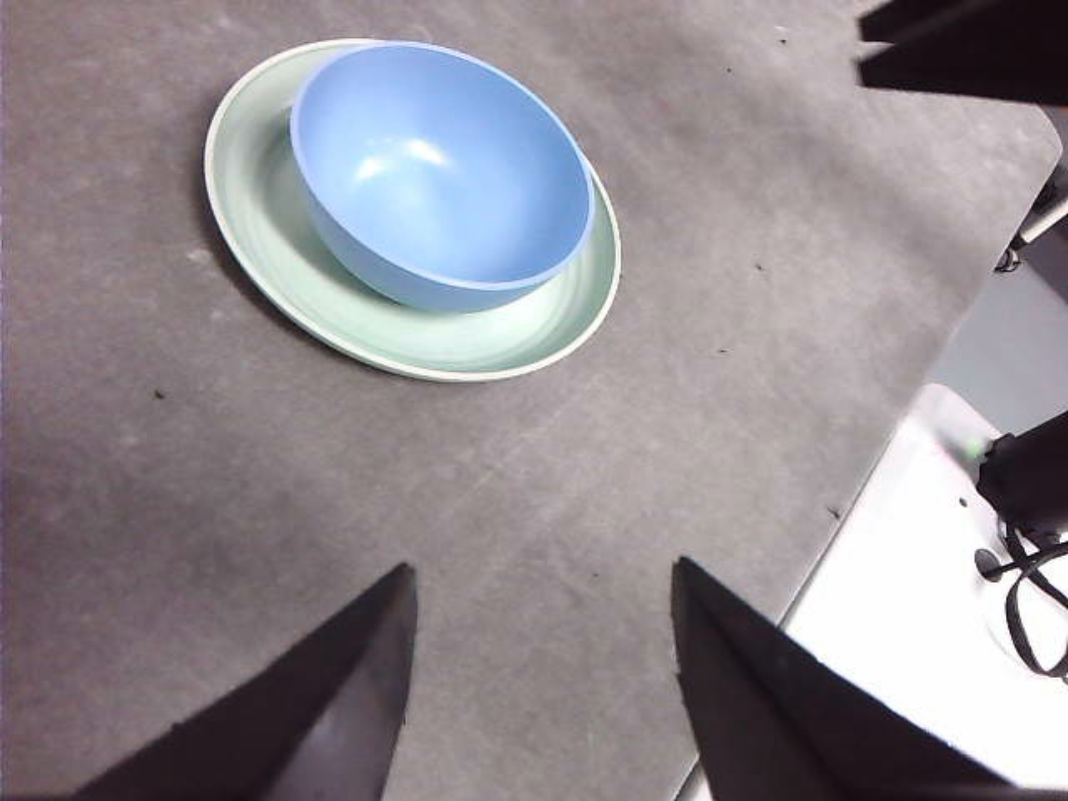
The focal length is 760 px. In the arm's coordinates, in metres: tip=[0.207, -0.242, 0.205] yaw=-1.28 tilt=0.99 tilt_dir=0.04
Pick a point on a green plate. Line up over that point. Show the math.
Green plate: at (509, 341)
Spot straight below the gripper: (370, 758)
Error right in the image ≈ 0.042 m
Error up in the image ≈ 0.186 m
Image right, in the arm's axes = (cos(yaw), sin(yaw)) = (cos(-1.28), sin(-1.28)) = (0.287, -0.958)
Image up, in the arm's axes = (-sin(yaw), cos(yaw)) = (0.958, 0.287)
Move = error right · image right + error up · image up = 0.042 · (0.287, -0.958) + 0.186 · (0.958, 0.287) = (0.190, 0.013) m
Target = tip + move = (0.207, -0.242) + (0.190, 0.013) = (0.397, -0.229) m
Distance to move = √(0.190² + 0.013²) = 0.190 m
Lined up already (within 0.02 m)? 0.190 ≥ 0.02, so no
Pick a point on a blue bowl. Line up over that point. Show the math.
Blue bowl: at (451, 191)
Spot straight below the gripper: (370, 758)
Error right in the image ≈ 0.005 m
Error up in the image ≈ 0.267 m
Image right, in the arm's axes = (cos(yaw), sin(yaw)) = (cos(-1.28), sin(-1.28)) = (0.287, -0.958)
Image up, in the arm's axes = (-sin(yaw), cos(yaw)) = (0.958, 0.287)
Move = error right · image right + error up · image up = 0.005 · (0.287, -0.958) + 0.267 · (0.958, 0.287) = (0.257, 0.072) m
Target = tip + move = (0.207, -0.242) + (0.257, 0.072) = (0.464, -0.170) m
Distance to move = √(0.257² + 0.072²) = 0.267 m
Lined up already (within 0.02 m)? 0.267 ≥ 0.02, so no
